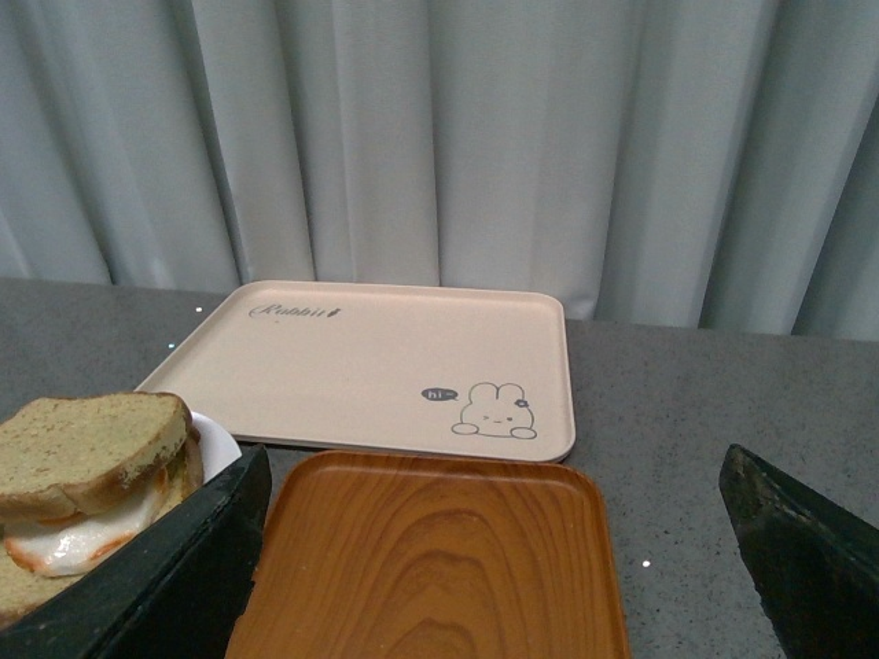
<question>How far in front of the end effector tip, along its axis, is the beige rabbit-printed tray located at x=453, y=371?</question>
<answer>349 mm</answer>
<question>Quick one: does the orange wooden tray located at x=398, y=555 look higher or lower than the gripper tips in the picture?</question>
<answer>lower</answer>
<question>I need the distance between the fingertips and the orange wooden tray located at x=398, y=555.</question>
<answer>270 mm</answer>
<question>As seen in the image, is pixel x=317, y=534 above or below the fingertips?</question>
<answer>below</answer>
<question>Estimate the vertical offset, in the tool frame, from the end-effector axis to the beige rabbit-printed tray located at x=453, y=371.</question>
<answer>215 mm down</answer>
